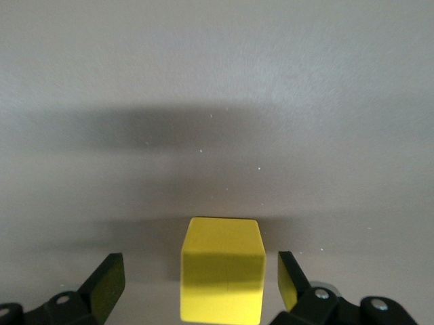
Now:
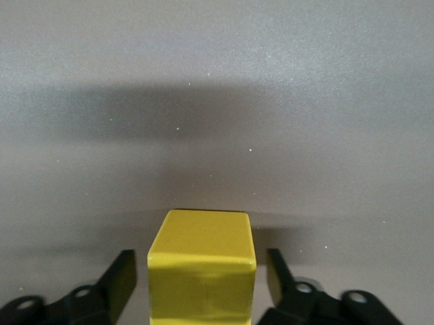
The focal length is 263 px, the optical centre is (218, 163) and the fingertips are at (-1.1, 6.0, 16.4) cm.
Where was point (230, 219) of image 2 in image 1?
[243, 224]
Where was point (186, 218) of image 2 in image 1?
[207, 224]
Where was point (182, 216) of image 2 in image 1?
[203, 222]
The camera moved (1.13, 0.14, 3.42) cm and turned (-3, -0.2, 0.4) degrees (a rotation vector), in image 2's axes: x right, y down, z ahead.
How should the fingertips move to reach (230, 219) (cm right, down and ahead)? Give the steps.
Match in image 1: (243, 224)
Lens distortion: small
Corrected for the turn = (243, 224) rotated by (3, 0.2, -0.4) degrees = (244, 209)
Shift in x = 244 − 230 = 14 px
Pixels from centre = 244 − 218 = 26 px
Depth = (focal length × move right − pixels from centre × move ahead) ÷ shift = (263 × 1.13 − 26 × 3.42) ÷ 14 = (297.19 − 88.92) ÷ 14 = 208.27 ÷ 14 = 14.9 cm
Right of the camera = (x − centre x) × depth ÷ focal length = (230 − 218) × 14.9 ÷ 263 = 0.7 cm
Down from the camera = (y − centre y) × depth ÷ focal length = (219 − 163) × 14.9 ÷ 263 = 3.2 cm
From the fingertips = (right, down, depth) − fingertips = (0.7, 3.2, 14.9) − (-1.1, 6.0, 16.4) = (1.8, -2.8, -1.5) cm
Between the fingers? no
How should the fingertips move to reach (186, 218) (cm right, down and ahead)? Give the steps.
Match in image 1: (207, 224)
Lens distortion: small
Corrected for the turn = (207, 224) rotated by (3, 0.2, -0.4) degrees = (208, 210)
Shift in x = 208 − 186 = 22 px
Pixels from centre = 208 − 218 = -10 px
Depth = (focal length × move right − pixels from centre × move ahead) ÷ shift = (263 × 1.13 − (-10) × 3.42) ÷ 22 = (297.19 − (-34.2)) ÷ 22 = 331.39 ÷ 22 = 15.1 cm
Right of the camera = (x − centre x) × depth ÷ focal length = (186 − 218) × 15.1 ÷ 263 = -1.8 cm
Down from the camera = (y − centre y) × depth ÷ focal length = (218 − 163) × 15.1 ÷ 263 = 3.2 cm
From the fingertips = (right, down, depth) − fingertips = (-1.8, 3.2, 15.1) − (-1.1, 6.0, 16.4) = (-0.7, -2.8, -1.3) cm
Between the fingers? no
